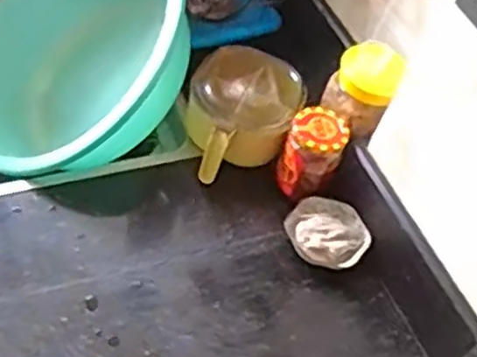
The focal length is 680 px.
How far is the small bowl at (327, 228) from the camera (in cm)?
82.6
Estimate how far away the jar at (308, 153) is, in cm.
84.6
